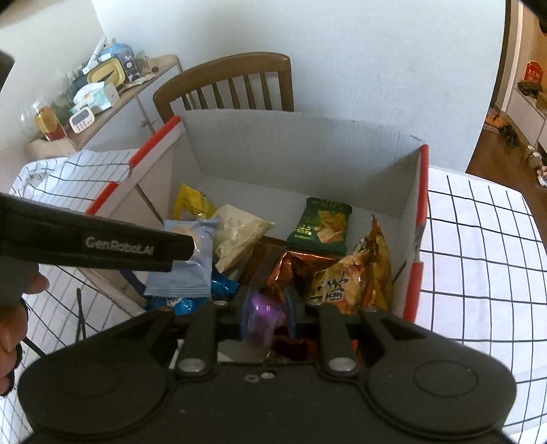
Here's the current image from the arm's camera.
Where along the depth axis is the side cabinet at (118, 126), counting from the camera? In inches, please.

about 25.1 in

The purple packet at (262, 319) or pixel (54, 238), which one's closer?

pixel (54, 238)

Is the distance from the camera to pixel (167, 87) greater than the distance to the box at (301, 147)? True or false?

true

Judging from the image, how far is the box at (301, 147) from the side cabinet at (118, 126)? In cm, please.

about 67.0 cm

